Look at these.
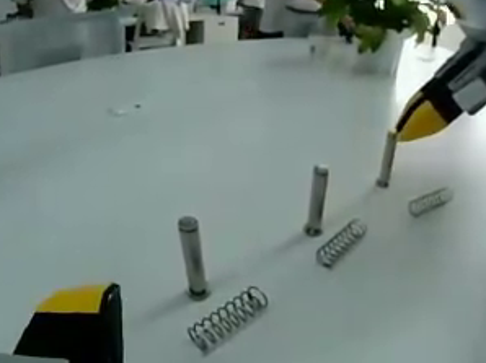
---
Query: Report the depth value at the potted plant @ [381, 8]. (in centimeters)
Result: ~64.1 cm.
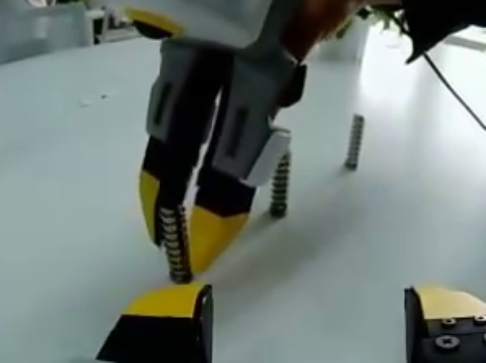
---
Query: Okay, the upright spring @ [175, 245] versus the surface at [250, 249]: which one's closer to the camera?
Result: The upright spring @ [175, 245].
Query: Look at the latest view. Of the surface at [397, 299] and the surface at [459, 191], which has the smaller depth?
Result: The surface at [397, 299].
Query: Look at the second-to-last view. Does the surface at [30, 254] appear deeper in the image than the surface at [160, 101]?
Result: No.
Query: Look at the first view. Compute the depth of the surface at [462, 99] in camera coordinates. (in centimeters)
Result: ~24.2 cm.
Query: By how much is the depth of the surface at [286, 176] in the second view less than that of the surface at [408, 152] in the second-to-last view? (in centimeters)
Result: 15.9 cm.
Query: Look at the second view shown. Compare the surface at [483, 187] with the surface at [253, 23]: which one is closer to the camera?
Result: The surface at [253, 23].
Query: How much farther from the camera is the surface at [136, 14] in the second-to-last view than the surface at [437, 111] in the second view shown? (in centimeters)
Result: 172.6 cm.
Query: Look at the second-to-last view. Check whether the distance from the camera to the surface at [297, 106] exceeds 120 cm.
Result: No.
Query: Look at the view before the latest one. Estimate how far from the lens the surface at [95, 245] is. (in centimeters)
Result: ~25.4 cm.
